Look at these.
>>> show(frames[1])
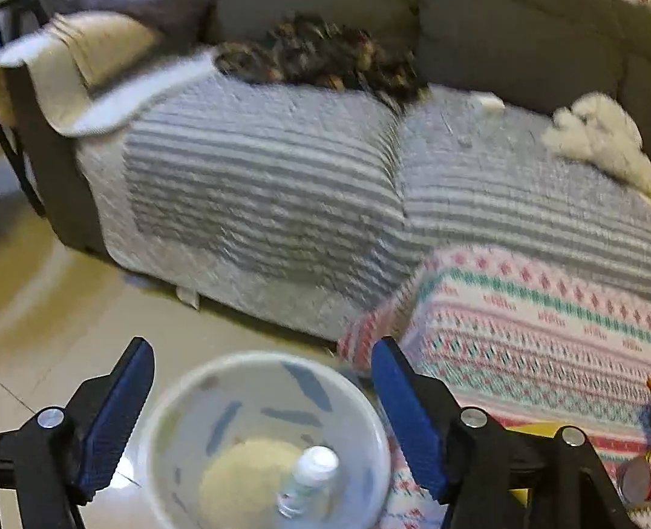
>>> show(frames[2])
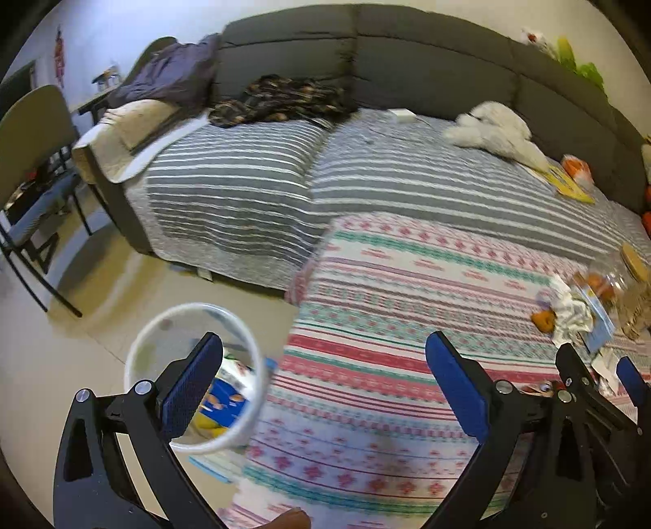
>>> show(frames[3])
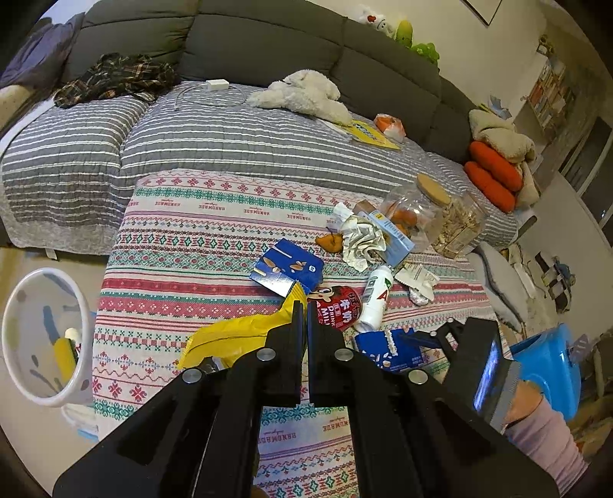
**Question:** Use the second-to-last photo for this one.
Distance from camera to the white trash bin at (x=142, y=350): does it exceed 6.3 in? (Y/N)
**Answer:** Y

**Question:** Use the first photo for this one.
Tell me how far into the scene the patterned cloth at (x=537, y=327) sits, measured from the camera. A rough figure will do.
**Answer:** ~14 in

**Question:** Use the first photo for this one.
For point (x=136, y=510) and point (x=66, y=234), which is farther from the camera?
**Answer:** point (x=66, y=234)

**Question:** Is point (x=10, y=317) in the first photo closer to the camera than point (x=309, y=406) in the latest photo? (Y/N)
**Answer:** N

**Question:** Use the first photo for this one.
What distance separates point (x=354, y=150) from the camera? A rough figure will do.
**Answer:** ~18 in

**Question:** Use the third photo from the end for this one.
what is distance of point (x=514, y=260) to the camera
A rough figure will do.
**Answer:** ~16 in

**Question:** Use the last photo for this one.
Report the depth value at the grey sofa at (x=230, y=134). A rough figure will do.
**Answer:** ~15 in

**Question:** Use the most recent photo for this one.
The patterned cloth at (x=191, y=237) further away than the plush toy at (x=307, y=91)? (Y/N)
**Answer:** N

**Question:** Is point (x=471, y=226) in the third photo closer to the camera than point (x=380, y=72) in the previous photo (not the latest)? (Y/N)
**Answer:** Y

